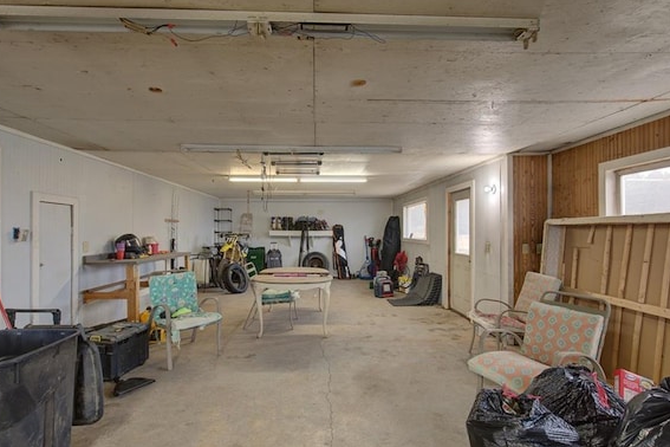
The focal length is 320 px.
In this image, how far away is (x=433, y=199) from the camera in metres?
6.56

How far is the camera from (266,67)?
1.95m

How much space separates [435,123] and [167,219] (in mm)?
5401

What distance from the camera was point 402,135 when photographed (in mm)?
3350

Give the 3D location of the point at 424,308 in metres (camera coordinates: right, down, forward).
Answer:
(1.63, 1.55, 5.93)

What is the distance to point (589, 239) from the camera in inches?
132

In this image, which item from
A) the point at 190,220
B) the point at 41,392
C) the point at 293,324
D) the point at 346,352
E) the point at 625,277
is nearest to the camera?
the point at 41,392

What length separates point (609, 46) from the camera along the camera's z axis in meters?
1.81

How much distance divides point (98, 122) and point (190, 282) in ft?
6.24

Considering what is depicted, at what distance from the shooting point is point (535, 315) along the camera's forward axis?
2640 millimetres

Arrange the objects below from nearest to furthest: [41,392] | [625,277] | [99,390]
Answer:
1. [41,392]
2. [99,390]
3. [625,277]

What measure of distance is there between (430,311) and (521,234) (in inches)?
87.3

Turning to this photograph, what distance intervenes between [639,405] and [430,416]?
132 cm

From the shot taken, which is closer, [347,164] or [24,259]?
[24,259]

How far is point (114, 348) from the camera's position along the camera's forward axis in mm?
2791

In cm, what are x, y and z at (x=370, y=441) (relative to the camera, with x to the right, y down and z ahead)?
(23, 143, 209)

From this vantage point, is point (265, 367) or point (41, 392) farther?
point (265, 367)

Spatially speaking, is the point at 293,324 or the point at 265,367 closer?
the point at 265,367

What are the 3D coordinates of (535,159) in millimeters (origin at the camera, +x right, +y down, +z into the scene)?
(2480, -796, 4107)

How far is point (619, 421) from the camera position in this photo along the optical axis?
1.50 m

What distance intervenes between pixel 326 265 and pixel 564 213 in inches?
246

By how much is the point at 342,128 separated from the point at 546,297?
2.82 meters

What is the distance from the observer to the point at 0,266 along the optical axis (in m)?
2.80
